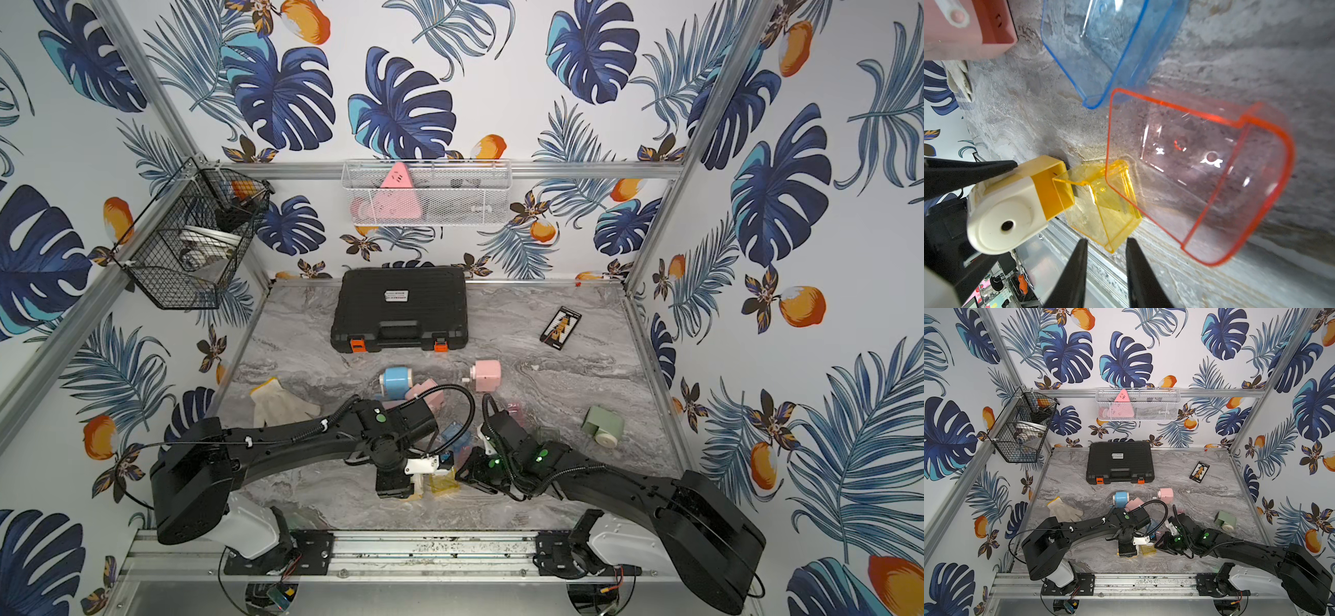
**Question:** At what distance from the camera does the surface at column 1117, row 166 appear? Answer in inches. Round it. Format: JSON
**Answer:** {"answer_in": 5}

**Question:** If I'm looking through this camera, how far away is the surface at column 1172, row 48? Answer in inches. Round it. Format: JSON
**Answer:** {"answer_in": 3}

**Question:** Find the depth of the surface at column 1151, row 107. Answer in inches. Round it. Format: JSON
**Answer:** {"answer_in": 4}

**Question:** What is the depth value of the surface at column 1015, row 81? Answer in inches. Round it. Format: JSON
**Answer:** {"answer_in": 7}

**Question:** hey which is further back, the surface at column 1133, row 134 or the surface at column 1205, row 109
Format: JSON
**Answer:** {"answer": "surface at column 1133, row 134"}

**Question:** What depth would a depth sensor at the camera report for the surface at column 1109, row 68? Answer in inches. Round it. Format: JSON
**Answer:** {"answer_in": 4}

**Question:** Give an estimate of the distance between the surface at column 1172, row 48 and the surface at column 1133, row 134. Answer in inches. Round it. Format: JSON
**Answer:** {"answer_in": 2}

